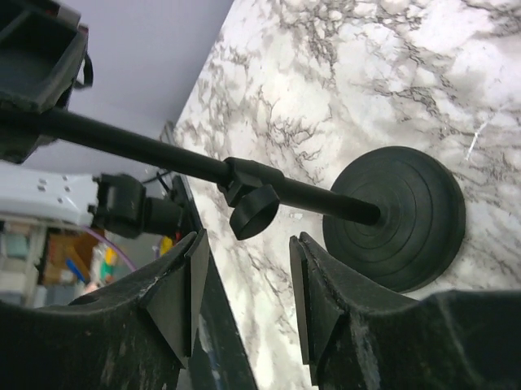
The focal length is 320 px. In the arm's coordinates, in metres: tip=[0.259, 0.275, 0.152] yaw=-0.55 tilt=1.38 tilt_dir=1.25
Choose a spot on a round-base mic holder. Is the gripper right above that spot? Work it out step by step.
Round-base mic holder: at (404, 251)
Where the gripper would land: (250, 239)
Gap right in the image: about 0.010 m
Gap up in the image: about 0.010 m (measured in the arm's xy plane; from this camera angle, the point appears below the landing spot)
Image right, in the arm's axes = (cos(yaw), sin(yaw)) = (cos(-0.55), sin(-0.55)) = (0.853, -0.523)
Image up, in the arm's axes = (-sin(yaw), cos(yaw)) = (0.523, 0.853)
Move = gap right * image right + gap up * image up = 0.010 * (0.853, -0.523) + 0.010 * (0.523, 0.853) = (0.014, 0.003) m
Goal = tip + move = (0.259, 0.275) + (0.014, 0.003) = (0.273, 0.278) m
Length of the move = sqrt(0.014^2 + 0.003^2) = 0.014 m
Lined up (within 0.02 m)? 0.014 < 0.02, so yes
